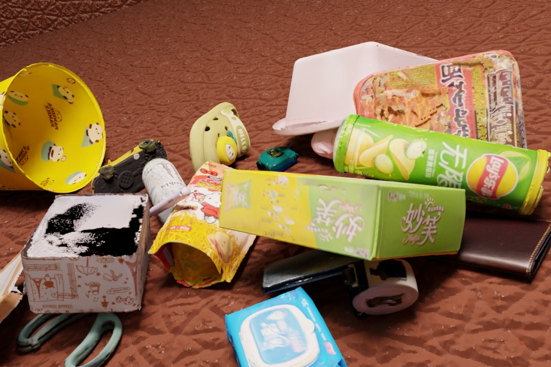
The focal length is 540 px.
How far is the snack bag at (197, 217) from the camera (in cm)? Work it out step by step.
Edges: (231, 168), (168, 271)
True span ≈ 16.0 cm
Apparent span = √((231 - 168)² + (271 - 168)²) = 121 px
Depth = focal length · true span / apparent span = 540 · 16.0 / 121 = 71.4 cm
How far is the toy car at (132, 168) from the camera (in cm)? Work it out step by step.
Edges: (93, 192), (164, 148)
True span ≈ 14.1 cm
Apparent span = √((164 - 93)² + (192 - 148)²) = 84 px
Depth = focal length · true span / apparent span = 540 · 14.1 / 84 = 90.6 cm
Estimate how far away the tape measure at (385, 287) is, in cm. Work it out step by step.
Edges: (345, 282), (416, 282)
True span ≈ 7.0 cm
Apparent span = 416 - 345 = 71 px
Depth = focal length · true span / apparent span = 540 · 7.0 / 71 = 53.2 cm
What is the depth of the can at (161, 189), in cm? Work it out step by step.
Edges: (149, 161), (171, 212)
True span ≈ 8.5 cm
Apparent span = √((171 - 149)² + (212 - 161)²) = 56 px
Depth = focal length · true span / apparent span = 540 · 8.5 / 56 = 82.0 cm
